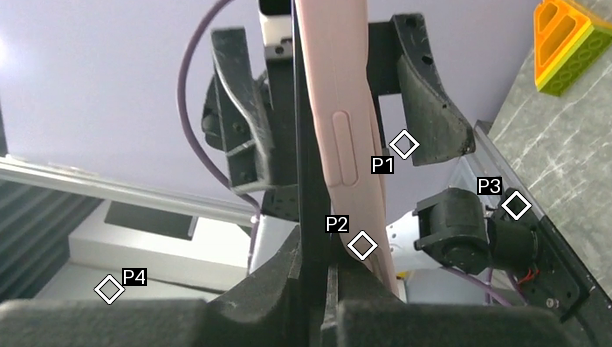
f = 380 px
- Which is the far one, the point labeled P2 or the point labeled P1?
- The point labeled P1
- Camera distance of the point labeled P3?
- 495 millimetres
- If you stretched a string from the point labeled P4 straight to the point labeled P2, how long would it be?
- 3711 millimetres
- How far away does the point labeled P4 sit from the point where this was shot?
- 3278 millimetres
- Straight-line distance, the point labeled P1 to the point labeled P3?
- 262 millimetres
